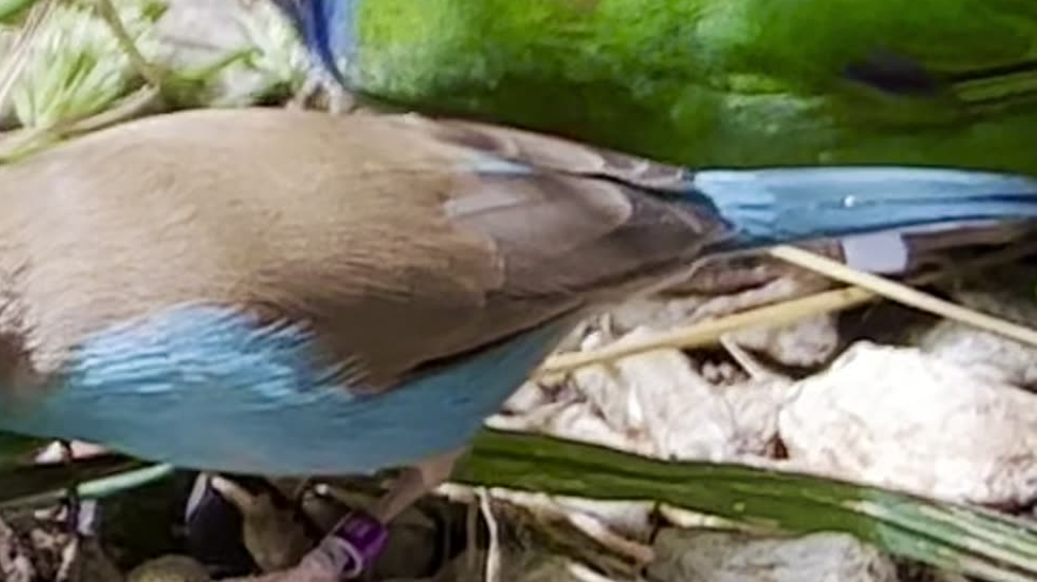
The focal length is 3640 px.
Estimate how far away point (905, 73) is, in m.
0.323
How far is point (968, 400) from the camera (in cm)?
31.5
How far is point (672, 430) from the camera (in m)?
0.326
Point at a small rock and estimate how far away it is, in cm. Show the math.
Pixel: (765, 559)
Opposite edges: (656, 553), (894, 567)
Span in pixels = √((894 - 656)² + (567 - 553)²) = 238 px
Physical span ≈ 2.0 cm
Distance = focal length × physical span / span in pixels = 3640 × 2.0 / 238 = 30.6 cm
